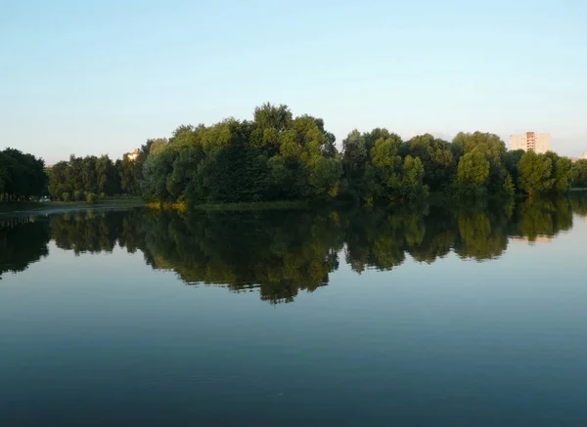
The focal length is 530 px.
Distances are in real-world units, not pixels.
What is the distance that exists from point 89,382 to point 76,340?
11.3ft

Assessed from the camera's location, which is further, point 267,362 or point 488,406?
point 267,362

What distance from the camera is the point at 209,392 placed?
33.4 ft

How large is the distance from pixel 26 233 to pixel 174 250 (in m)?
25.1

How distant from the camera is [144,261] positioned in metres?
29.1

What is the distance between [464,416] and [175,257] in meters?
23.1

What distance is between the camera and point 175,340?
13672 millimetres

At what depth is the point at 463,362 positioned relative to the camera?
11.4m

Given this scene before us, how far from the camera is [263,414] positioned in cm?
920

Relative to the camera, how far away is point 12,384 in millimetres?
10953

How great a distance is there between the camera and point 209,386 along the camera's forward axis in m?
10.4

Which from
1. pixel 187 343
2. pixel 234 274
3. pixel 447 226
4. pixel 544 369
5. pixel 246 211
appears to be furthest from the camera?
pixel 246 211

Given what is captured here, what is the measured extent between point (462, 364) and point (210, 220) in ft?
165

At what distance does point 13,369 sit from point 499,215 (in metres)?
53.7

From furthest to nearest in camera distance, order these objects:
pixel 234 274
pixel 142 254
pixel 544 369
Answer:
pixel 142 254 > pixel 234 274 > pixel 544 369

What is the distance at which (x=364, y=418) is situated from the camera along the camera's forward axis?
8.95 m

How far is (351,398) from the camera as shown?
9.75m

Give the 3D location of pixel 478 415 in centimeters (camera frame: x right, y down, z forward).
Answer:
(315, 344, 893)

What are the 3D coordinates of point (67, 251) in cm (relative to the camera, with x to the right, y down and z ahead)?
(-1503, 253, 3484)

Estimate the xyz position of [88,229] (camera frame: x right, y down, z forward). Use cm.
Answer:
(-2105, 161, 5391)

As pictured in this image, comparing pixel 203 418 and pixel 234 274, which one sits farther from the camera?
pixel 234 274

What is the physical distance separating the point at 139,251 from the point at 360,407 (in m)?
26.9

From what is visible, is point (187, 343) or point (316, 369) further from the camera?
point (187, 343)
